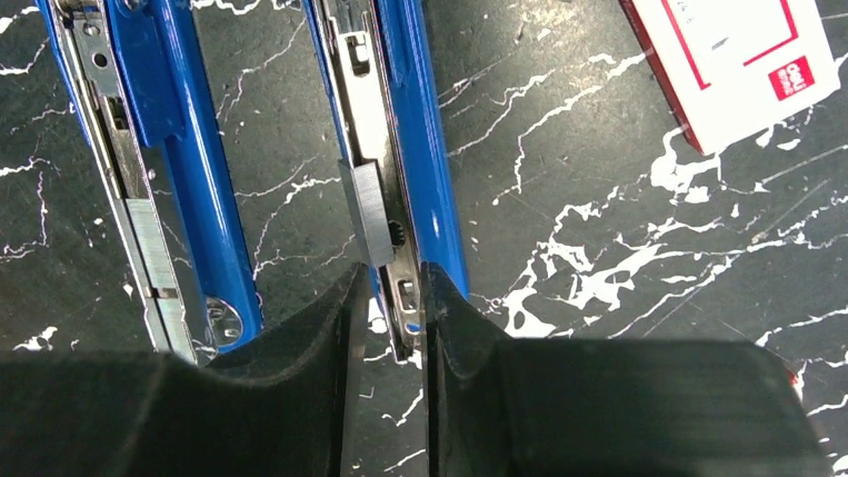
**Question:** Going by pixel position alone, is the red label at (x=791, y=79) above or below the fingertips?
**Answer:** above

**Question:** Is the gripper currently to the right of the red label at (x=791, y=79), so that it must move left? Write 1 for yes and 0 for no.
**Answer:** 0

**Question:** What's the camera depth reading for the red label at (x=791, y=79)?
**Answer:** approx. 0.136 meters

